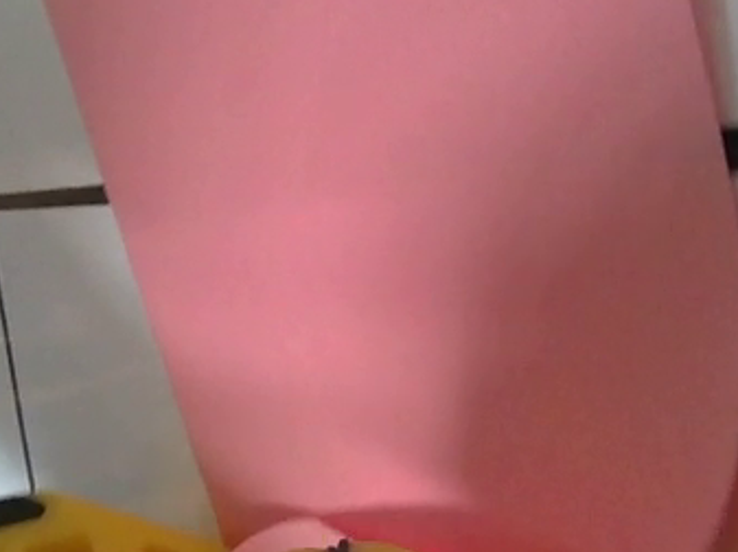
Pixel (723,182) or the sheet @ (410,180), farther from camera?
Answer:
The sheet @ (410,180).
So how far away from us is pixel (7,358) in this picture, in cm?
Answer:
Approx. 22.0 centimetres.
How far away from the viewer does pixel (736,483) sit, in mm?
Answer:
Approx. 79 millimetres.
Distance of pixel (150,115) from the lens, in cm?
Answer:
Approx. 13.6 centimetres.
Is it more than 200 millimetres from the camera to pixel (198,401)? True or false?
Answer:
False.
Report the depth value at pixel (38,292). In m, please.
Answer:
Approx. 0.196 metres.
